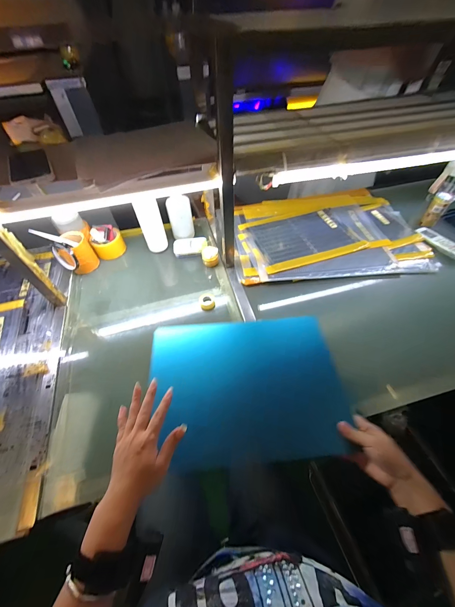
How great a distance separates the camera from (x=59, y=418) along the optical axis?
0.518 metres

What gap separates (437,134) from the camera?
614 millimetres

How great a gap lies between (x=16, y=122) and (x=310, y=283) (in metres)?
1.735

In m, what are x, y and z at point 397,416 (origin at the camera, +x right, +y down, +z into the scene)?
(0.383, 0.255, 0.551)

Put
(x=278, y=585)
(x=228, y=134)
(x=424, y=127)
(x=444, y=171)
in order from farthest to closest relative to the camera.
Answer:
(x=444, y=171) → (x=424, y=127) → (x=228, y=134) → (x=278, y=585)

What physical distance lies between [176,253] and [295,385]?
21.09 inches

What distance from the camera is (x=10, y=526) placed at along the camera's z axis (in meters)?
0.421

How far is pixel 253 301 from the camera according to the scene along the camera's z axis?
3.280 ft

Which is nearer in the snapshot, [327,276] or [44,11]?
[327,276]

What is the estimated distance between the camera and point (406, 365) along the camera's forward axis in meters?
0.627

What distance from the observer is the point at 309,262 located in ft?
2.432

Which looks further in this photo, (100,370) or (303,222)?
(303,222)

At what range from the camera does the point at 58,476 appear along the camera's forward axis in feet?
1.526

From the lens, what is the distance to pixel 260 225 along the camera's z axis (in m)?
0.880

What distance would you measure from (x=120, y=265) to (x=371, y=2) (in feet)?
3.723

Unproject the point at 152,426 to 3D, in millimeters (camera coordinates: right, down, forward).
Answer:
(-120, 197, 392)

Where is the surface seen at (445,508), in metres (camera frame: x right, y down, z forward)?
(0.307, 0.290, 0.346)

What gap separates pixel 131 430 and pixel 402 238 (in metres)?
0.933

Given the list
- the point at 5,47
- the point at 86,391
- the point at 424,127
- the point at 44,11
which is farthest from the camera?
the point at 44,11

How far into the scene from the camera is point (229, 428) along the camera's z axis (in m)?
0.520

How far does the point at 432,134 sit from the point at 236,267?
0.597m

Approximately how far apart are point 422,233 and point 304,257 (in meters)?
0.426

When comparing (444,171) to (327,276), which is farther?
(444,171)
